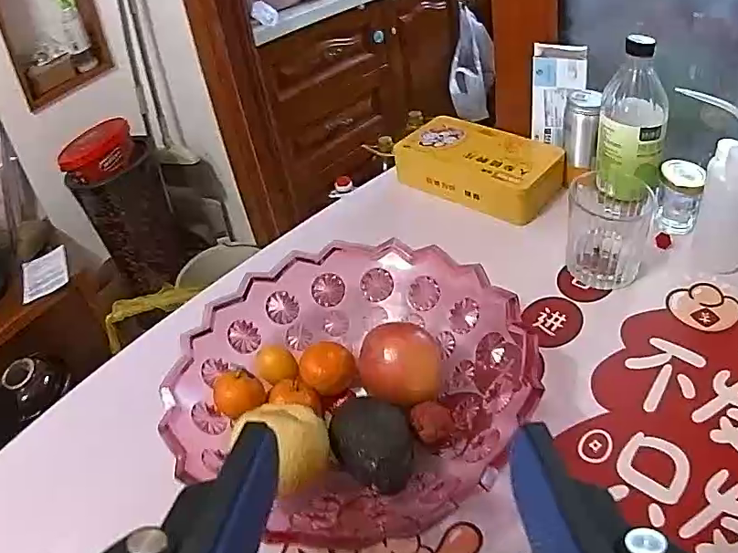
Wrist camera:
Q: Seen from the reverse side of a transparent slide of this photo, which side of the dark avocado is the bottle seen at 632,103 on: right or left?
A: left
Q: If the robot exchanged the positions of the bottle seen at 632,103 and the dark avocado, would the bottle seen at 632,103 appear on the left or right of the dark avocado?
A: left
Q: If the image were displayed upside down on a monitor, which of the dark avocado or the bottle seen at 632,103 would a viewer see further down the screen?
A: the bottle
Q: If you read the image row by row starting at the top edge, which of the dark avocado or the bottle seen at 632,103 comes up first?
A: the bottle
